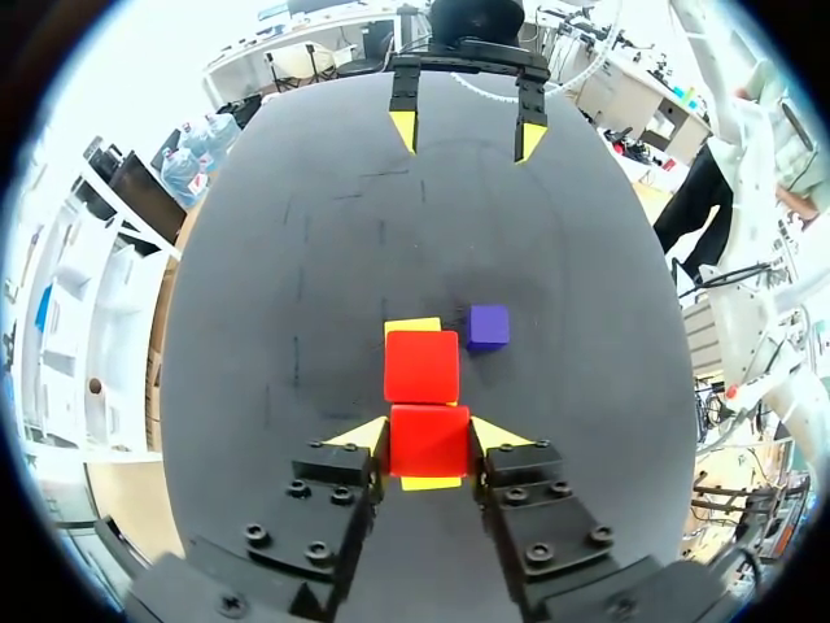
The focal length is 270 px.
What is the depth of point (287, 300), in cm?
24.6
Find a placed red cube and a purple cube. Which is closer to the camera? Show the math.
Placed red cube: at (428, 434), depth ≈ 9.8 cm
Purple cube: at (488, 325), depth ≈ 21.0 cm
Depths: 9.8 < 21.0
Answer: placed red cube
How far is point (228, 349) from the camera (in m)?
0.23
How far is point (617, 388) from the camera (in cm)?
22.3
